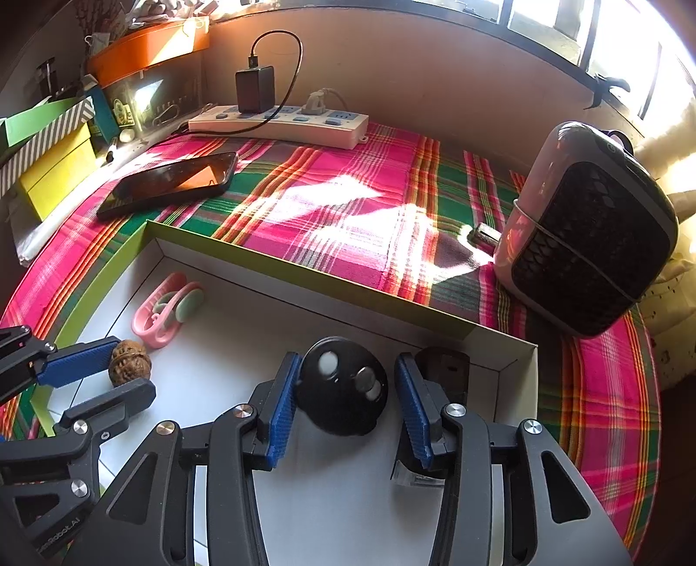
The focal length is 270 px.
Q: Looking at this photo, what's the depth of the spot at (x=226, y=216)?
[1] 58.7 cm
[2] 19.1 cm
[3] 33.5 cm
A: 2
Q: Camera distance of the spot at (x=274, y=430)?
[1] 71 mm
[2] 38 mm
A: 1
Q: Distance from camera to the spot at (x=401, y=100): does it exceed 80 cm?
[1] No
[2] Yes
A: 1
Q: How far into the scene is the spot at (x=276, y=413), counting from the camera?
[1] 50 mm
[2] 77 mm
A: 2
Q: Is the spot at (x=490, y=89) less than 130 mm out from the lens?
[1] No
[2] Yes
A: 1
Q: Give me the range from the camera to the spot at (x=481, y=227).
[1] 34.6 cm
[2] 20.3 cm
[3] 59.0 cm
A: 2
